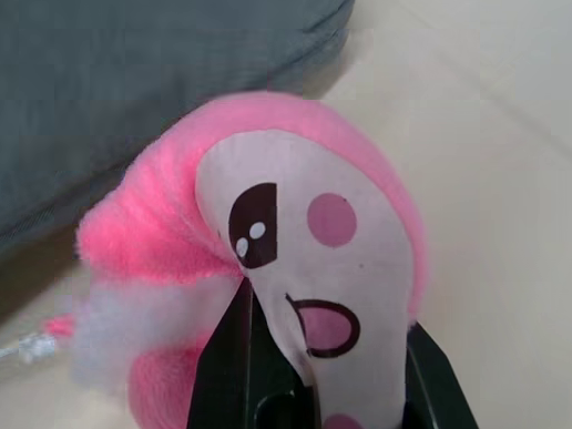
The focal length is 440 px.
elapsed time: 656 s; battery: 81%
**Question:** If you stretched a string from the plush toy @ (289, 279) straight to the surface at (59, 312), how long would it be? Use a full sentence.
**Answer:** Going straight from the plush toy @ (289, 279) to the surface at (59, 312) covers 7.6 cm.

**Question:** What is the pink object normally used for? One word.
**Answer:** Play

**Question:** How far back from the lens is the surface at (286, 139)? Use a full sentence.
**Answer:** The camera is separated from the surface at (286, 139) by 6.9 cm.

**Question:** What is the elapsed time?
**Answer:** 656 seconds

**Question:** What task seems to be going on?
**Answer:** The gripper seems to be grasping a pink plush toy, perhaps to pick it up.

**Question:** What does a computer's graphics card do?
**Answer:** It processes and renders the images shown on the screen.

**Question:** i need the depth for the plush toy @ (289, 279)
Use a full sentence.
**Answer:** The distance from the camera to the plush toy @ (289, 279) comes out to 6.1 cm.

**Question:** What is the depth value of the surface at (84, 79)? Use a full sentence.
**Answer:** Relative to the camera, the surface at (84, 79) sits at a depth of 11.3 cm.

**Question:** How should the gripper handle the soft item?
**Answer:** Grip it gently but firmly so the fabric isn't torn or dropped.

